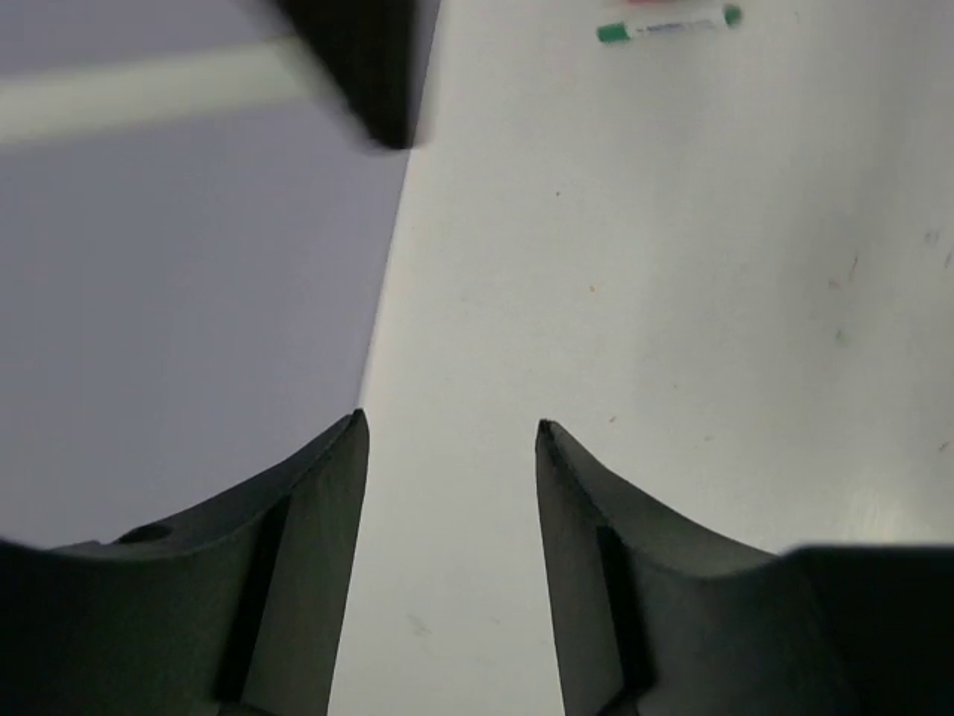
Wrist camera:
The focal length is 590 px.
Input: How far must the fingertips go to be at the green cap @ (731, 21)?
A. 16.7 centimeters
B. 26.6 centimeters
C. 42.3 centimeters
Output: C
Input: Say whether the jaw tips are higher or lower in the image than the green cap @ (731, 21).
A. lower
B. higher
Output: A
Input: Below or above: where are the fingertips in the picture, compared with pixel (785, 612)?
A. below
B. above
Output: B
